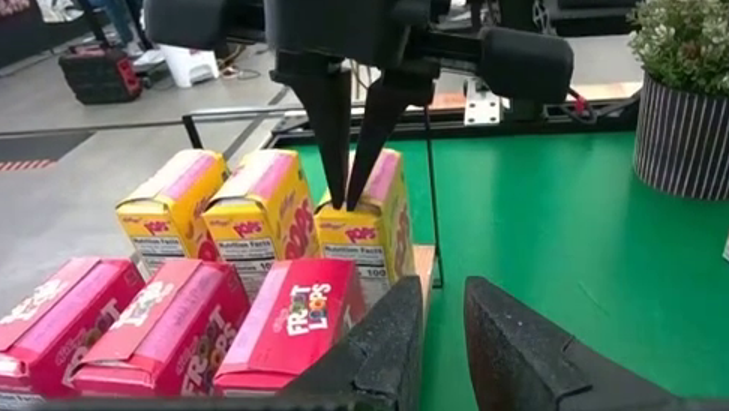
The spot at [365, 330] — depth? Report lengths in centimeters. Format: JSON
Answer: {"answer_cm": 7.7}
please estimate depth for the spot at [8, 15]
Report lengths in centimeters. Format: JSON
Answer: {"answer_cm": 525.8}
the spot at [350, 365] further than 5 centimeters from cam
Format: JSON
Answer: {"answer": true}
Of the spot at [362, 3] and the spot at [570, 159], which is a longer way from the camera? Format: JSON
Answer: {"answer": "spot at [570, 159]"}
